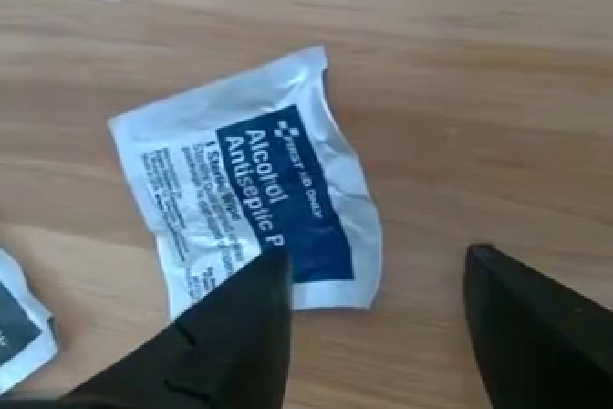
The left-right offset of the white-and-blue alcohol packet @ x=256, y=194 with respect to the end effector is 2.4 cm to the left.
Counting only the direction the gripper points, the white-and-blue alcohol packet @ x=256, y=194 is ahead of the jaw tips by 0.6 cm.
In this camera frame, the fingers aim at the white-and-blue alcohol packet @ x=256, y=194 once they move up.
